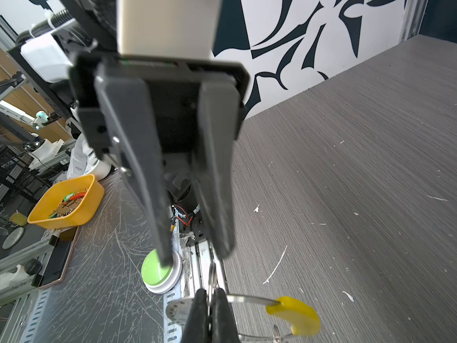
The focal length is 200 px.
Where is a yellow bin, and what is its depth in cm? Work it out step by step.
Location: (50, 201)
Opposite edges: (29, 214), (103, 194)
Size in pixels = √((103 - 29)² + (214 - 194)²) = 77 px
Real size ≈ 25.9 cm
Distance from the camera = focal length · real size / size in pixels = 200 · 25.9 / 77 = 67.3 cm
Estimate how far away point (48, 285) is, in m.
0.54
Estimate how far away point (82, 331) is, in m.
0.43
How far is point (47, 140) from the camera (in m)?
1.08
